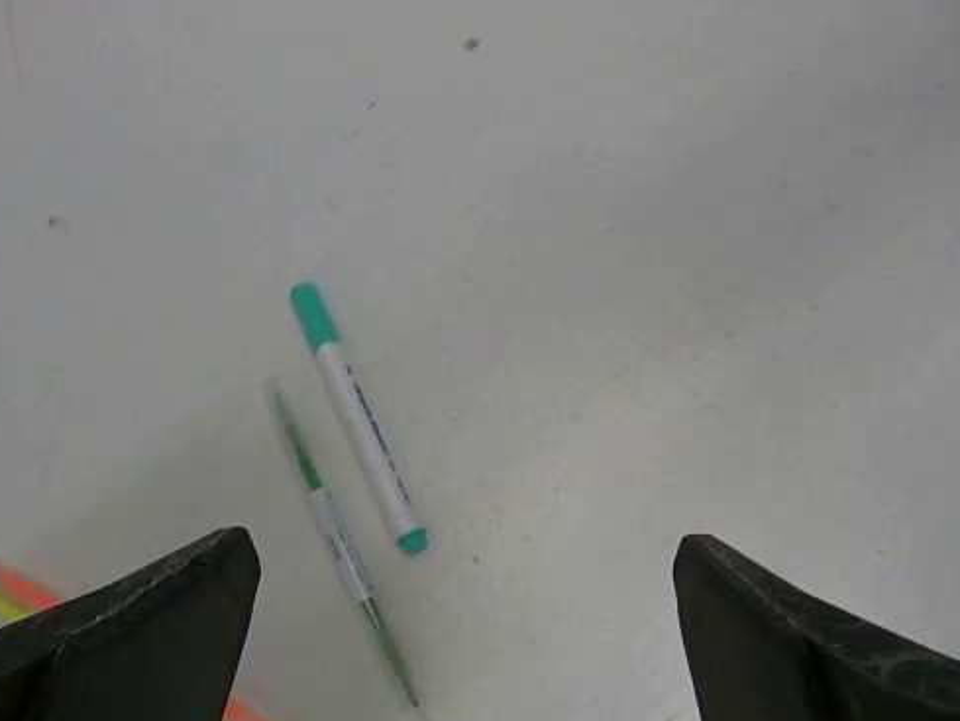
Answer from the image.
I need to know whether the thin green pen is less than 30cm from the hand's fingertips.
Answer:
yes
